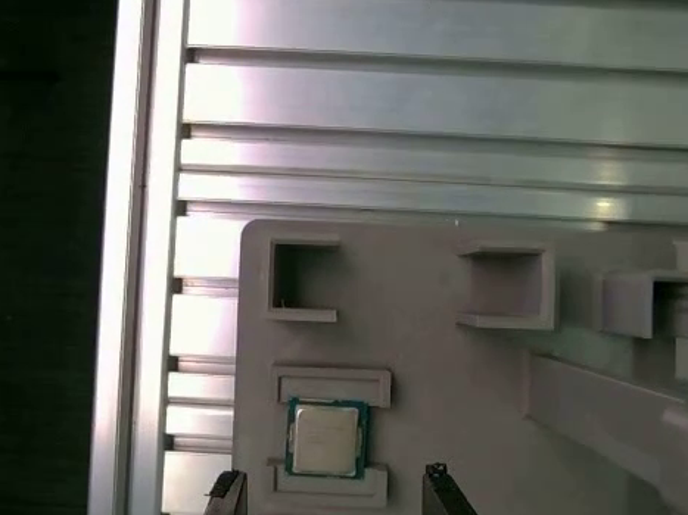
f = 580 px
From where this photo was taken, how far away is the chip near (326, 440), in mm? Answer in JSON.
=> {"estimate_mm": 273}
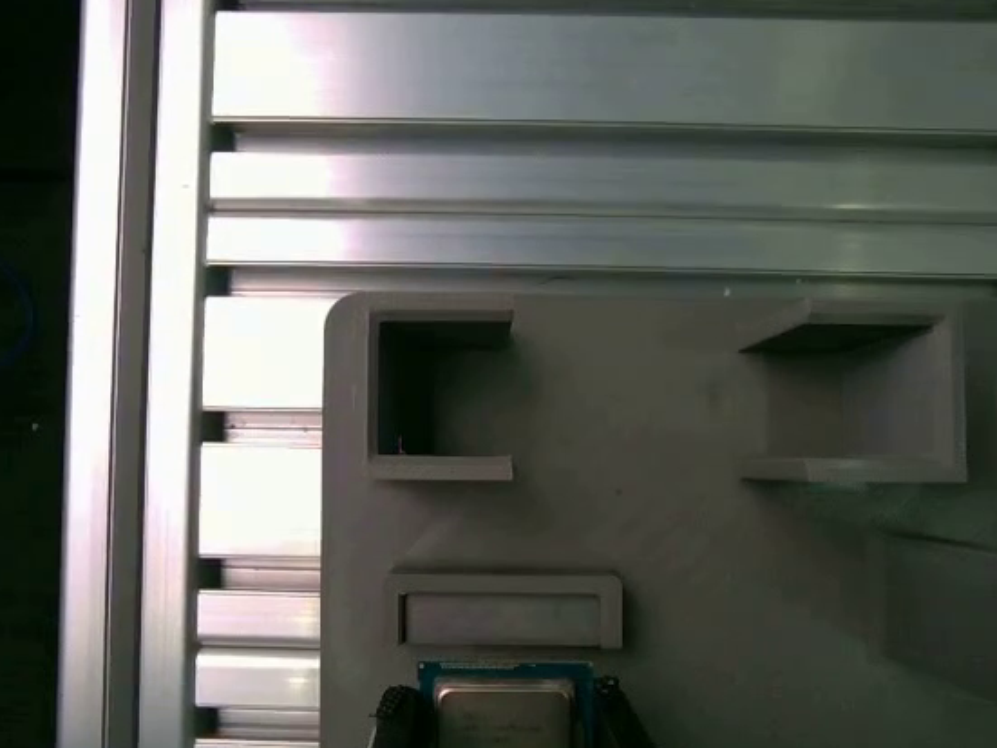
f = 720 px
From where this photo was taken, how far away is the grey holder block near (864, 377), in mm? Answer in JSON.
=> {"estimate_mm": 172}
